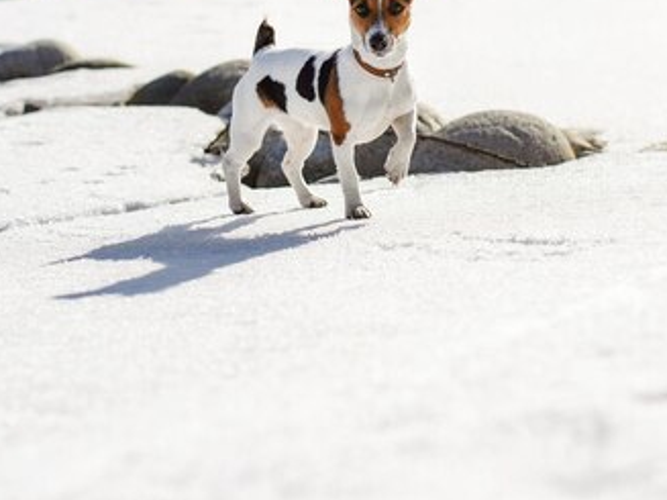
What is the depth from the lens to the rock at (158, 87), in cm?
800.8
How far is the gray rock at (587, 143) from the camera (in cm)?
663.3
